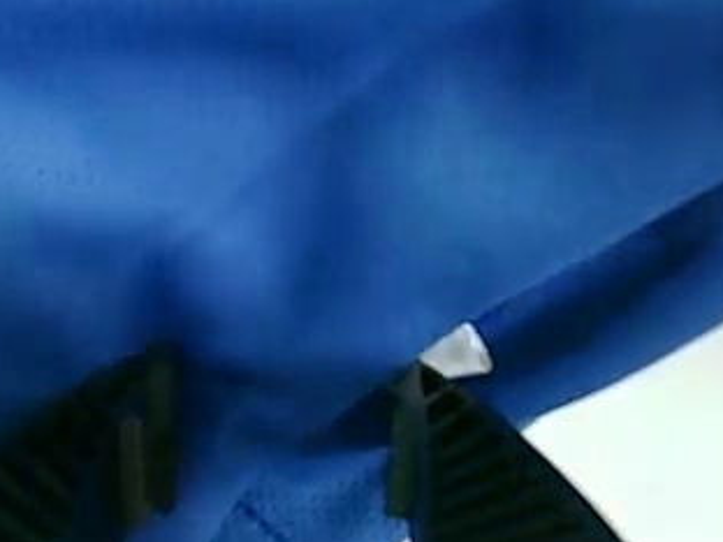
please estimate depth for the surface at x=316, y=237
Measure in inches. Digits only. 5.2
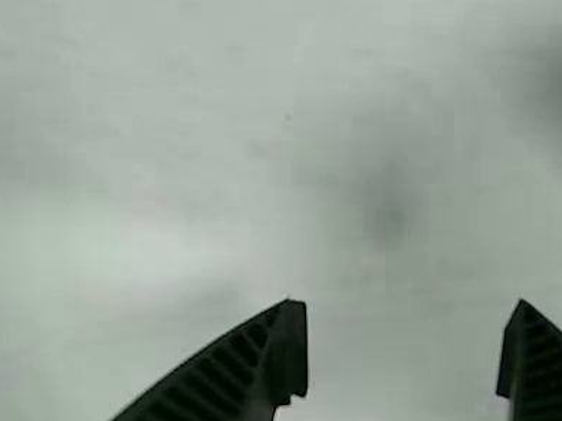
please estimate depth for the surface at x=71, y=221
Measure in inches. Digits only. 5.8
